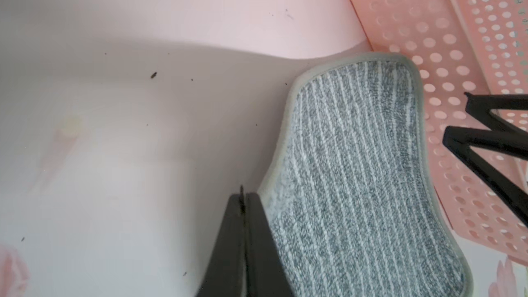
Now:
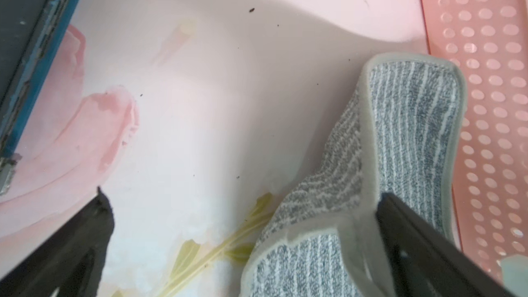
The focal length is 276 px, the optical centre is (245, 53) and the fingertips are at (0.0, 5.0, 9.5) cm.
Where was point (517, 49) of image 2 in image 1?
[446, 24]
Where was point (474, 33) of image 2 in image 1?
[403, 16]
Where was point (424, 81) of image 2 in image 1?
[379, 78]
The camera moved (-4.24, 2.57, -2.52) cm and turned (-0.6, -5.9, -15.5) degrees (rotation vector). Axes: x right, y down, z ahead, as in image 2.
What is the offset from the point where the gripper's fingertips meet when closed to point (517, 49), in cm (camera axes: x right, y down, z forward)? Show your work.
Same point in image 1: (446, 24)
Lens distortion: small, but non-square pixels can throw off triangulation
Depth ≈ 22.5 cm
Right of the camera = (x - centre x) * depth / focal length = (517 - 245) * 22.5 / 276 = 22.2 cm
Down from the camera = (y - centre y) * depth / focal length = (49 - 53) * 22.5 / 276 = -0.3 cm
From the fingertips = (right, down, depth) - fingertips = (22.2, -0.3, 22.5) - (0.0, 5.0, 9.5) = (22.2, -5.3, 13.0) cm
Would the fingertips close on that exact spot? no
